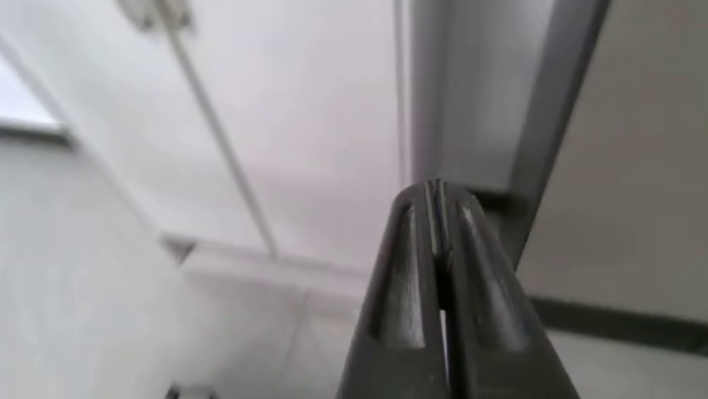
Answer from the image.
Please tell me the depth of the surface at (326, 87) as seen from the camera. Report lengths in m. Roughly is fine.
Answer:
About 0.59 m.
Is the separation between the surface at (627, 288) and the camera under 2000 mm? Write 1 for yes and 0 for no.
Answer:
1
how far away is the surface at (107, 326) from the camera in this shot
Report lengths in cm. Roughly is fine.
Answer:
About 109 cm.
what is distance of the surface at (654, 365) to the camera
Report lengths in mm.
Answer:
About 928 mm.
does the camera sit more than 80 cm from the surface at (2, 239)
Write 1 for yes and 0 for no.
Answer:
1
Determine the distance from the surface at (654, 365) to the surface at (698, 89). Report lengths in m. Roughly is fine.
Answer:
About 0.66 m.
